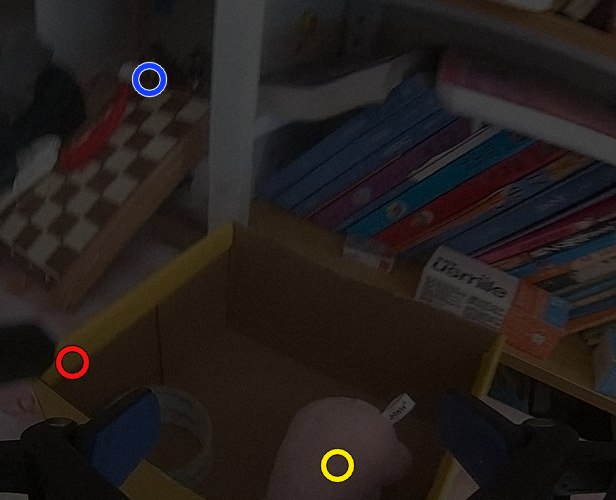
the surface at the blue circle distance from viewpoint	59.2 centimeters
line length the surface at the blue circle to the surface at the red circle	41.5 centimeters
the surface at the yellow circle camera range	29.5 centimeters
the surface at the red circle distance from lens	29.1 centimeters
